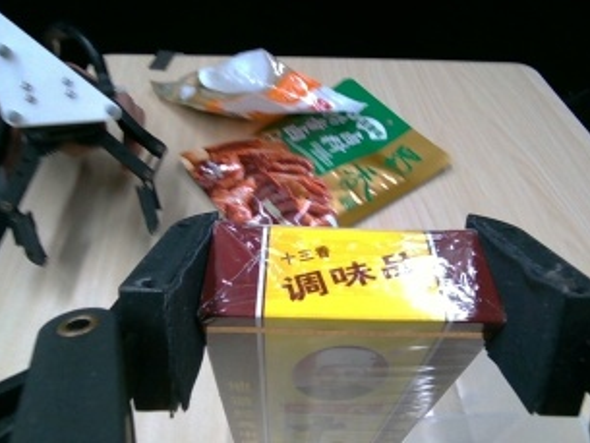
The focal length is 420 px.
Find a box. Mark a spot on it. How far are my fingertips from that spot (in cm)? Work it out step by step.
Where the fingertips would meet: at (332, 235), depth ≈ 11.2 cm
Box: at (353, 314), depth ≈ 7.4 cm
Ahead = object depth - fingertip depth = 7.4 - 11.2 = -3.8 cm
Right of the fingertips ≈ 0.1 cm
Down from the fingertips ≈ 1.2 cm
Total distance = √(ahead² + right² + down²) = √((-3.8)² + 0.1² + 1.2²) = 4.0 cm
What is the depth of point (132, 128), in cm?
31.5
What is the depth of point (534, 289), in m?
0.071
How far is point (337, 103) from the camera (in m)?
0.459
